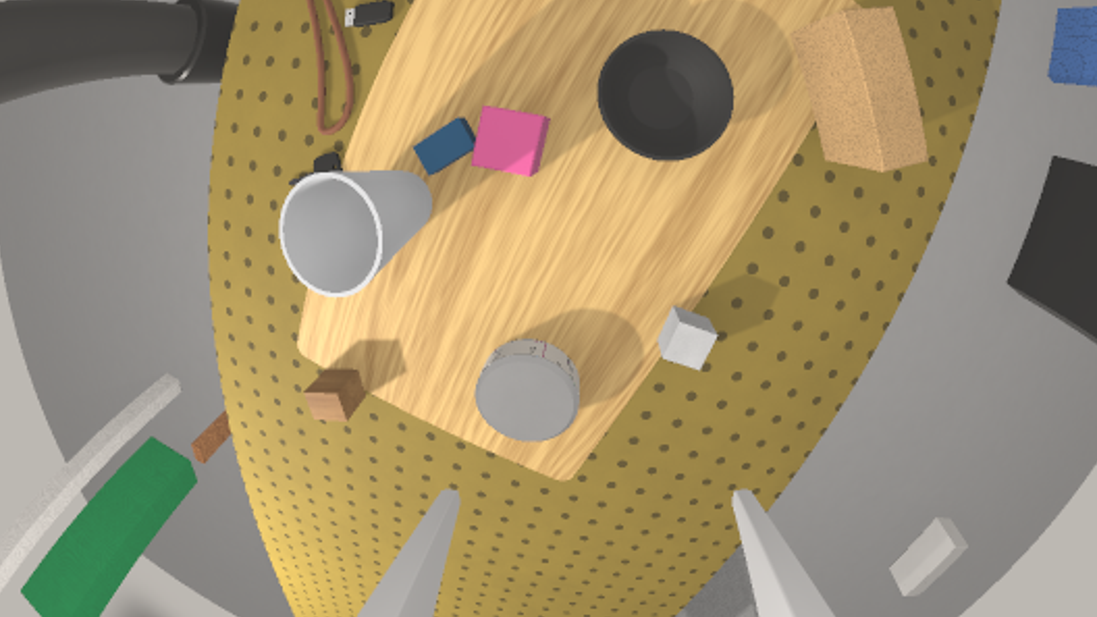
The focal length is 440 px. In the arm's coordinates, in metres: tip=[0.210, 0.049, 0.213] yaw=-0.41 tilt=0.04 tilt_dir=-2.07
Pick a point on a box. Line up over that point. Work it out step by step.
Box: pixel (861, 90)
Where the gripper would land: (597, 255)
Gap right in the picture ≈ 0.157 m
Gap up in the picture ≈ 0.133 m
Picture right, in the arm's axes = (cos(yaw), sin(yaw)) = (cos(-0.41), sin(-0.41)) = (0.917, -0.399)
Picture up, in the arm's axes = (-sin(yaw), cos(yaw)) = (0.399, 0.917)
Move = gap right * picture right + gap up * picture up = 0.157 * (0.917, -0.399) + 0.133 * (0.399, 0.917) = (0.197, 0.059) m
Goal = tip + move = (0.210, 0.049) + (0.197, 0.059) = (0.407, 0.108) m
Length of the move = sqrt(0.197^2 + 0.059^2) = 0.206 m
Lined up to begin with (within 0.02 m)? 0.206 >= 0.02, so no
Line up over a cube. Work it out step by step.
Cube: pixel (686, 337)
Where the gripper would land: (597, 255)
Gap right in the picture ≈ 0.067 m
Gap up in the picture ≈ -0.053 m
Picture right, in the arm's axes = (cos(yaw), sin(yaw)) = (cos(-0.41), sin(-0.41)) = (0.917, -0.399)
Picture up, in the arm's axes = (-sin(yaw), cos(yaw)) = (0.399, 0.917)
Move = gap right * picture right + gap up * picture up = 0.067 * (0.917, -0.399) + (-0.053) * (0.399, 0.917) = (0.040, -0.075) m
Goal = tip + move = (0.210, 0.049) + (0.040, -0.075) = (0.250, -0.026) m
Length of the move = sqrt(0.040^2 + (-0.075)^2) = 0.085 m
Lined up to begin with (within 0.02 m)? 0.085 >= 0.02, so no
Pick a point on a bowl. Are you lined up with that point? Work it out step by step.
Bowl: pixel (665, 94)
Where the gripper would land: (597, 255)
Gap right in the picture ≈ 0.047 m
Gap up in the picture ≈ 0.121 m
Picture right, in the arm's axes = (cos(yaw), sin(yaw)) = (cos(-0.41), sin(-0.41)) = (0.917, -0.399)
Picture up, in the arm's axes = (-sin(yaw), cos(yaw)) = (0.399, 0.917)
Move = gap right * picture right + gap up * picture up = 0.047 * (0.917, -0.399) + 0.121 * (0.399, 0.917) = (0.091, 0.092) m
Goal = tip + move = (0.210, 0.049) + (0.091, 0.092) = (0.301, 0.141) m
Length of the move = sqrt(0.091^2 + 0.092^2) = 0.129 m
Lined up (within 0.02 m)? 0.129 >= 0.02, so no
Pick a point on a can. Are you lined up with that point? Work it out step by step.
Can: pixel (528, 391)
Where the gripper would land: (597, 255)
Gap right in the picture ≈ -0.053 m
Gap up in the picture ≈ -0.098 m
Picture right, in the arm's axes = (cos(yaw), sin(yaw)) = (cos(-0.41), sin(-0.41)) = (0.917, -0.399)
Picture up, in the arm's axes = (-sin(yaw), cos(yaw)) = (0.399, 0.917)
Move = gap right * picture right + gap up * picture up = -0.053 * (0.917, -0.399) + (-0.098) * (0.399, 0.917) = (-0.088, -0.069) m
Goal = tip + move = (0.210, 0.049) + (-0.088, -0.069) = (0.122, -0.020) m
Length of the move = sqrt((-0.088)^2 + (-0.069)^2) = 0.112 m
Lined up (within 0.02 m)? 0.112 >= 0.02, so no
